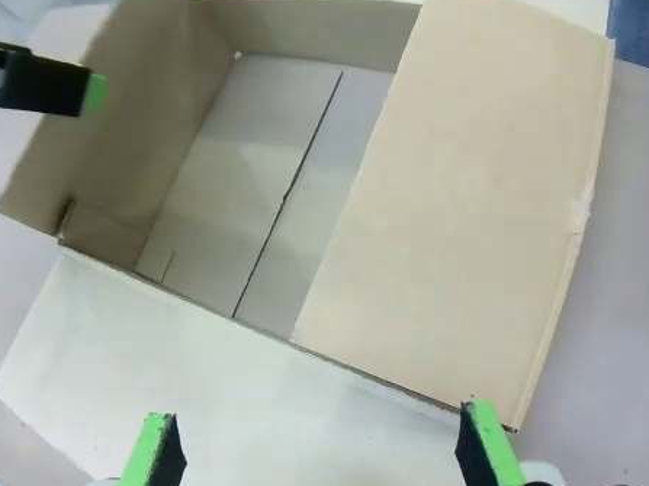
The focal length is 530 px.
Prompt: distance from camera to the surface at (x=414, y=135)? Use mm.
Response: 274 mm

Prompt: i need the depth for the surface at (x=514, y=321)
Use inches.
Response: 9.3 in

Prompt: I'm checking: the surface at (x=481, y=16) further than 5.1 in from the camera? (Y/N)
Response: Y

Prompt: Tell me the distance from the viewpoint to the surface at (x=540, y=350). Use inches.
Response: 9.0 in

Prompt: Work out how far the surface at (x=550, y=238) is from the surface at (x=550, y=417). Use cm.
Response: 16.1 cm

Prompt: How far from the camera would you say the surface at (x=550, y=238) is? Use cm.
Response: 24.5 cm

